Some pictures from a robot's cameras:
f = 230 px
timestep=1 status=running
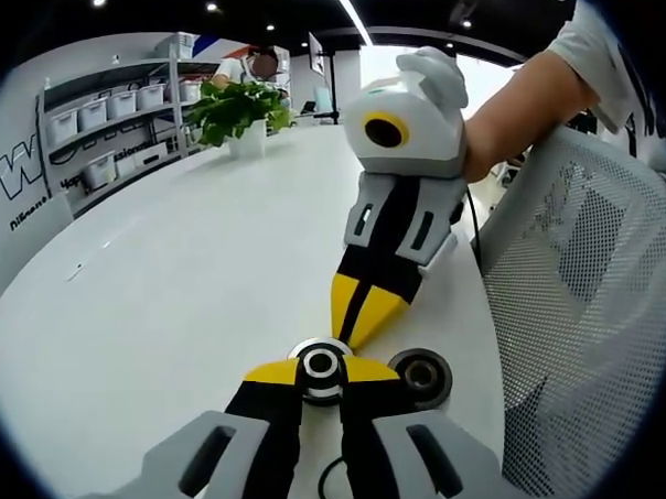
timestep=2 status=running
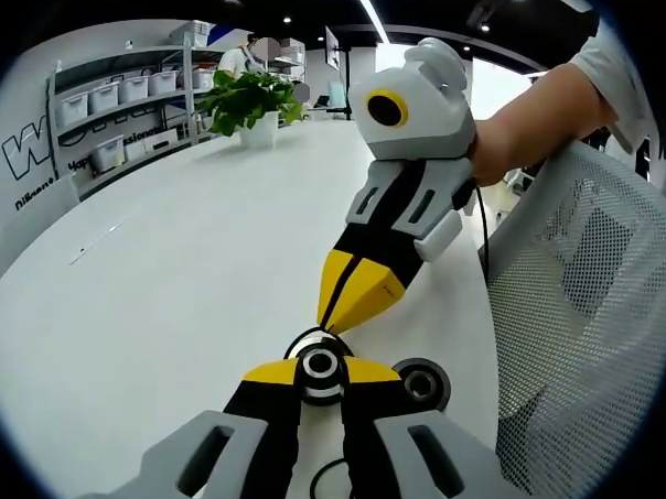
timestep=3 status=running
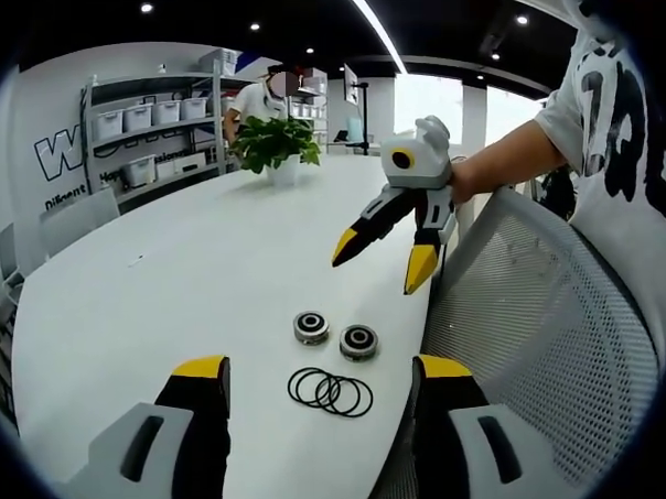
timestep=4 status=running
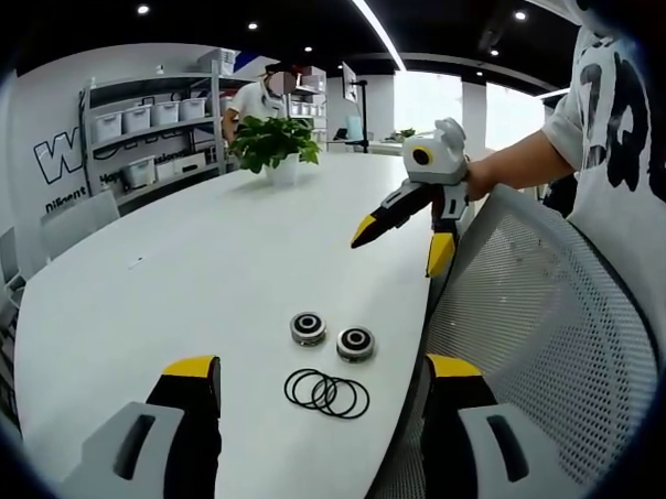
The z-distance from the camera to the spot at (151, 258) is 435 mm.
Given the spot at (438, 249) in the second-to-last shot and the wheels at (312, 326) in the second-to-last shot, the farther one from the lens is the wheels at (312, 326) in the second-to-last shot.
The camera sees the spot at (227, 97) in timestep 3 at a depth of 2151 mm.
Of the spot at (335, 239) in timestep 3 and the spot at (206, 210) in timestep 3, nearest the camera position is the spot at (335, 239) in timestep 3.
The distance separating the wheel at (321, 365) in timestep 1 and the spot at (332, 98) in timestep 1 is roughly 2186 mm.
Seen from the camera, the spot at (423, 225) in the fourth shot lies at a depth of 537 mm.
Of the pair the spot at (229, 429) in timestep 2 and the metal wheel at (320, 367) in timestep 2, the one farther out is the metal wheel at (320, 367) in timestep 2.
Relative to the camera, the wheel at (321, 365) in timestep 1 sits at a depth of 127 mm.
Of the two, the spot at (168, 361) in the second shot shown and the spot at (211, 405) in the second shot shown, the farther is the spot at (168, 361) in the second shot shown.
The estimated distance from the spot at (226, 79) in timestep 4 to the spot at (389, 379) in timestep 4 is 3123 mm.
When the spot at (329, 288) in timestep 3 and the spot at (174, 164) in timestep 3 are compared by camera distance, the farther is the spot at (174, 164) in timestep 3.
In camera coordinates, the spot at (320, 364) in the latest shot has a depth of 232 mm.
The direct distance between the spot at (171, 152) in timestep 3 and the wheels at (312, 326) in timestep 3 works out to 2955 mm.
